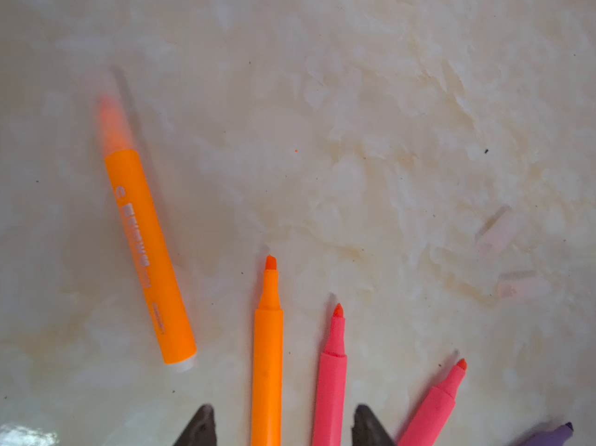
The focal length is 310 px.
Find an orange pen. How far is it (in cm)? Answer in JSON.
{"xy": [152, 261], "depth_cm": 14.1}
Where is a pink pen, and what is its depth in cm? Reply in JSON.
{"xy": [332, 366], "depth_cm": 17.0}
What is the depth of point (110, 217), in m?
0.149
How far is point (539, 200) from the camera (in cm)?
24.8
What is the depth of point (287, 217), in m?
0.178
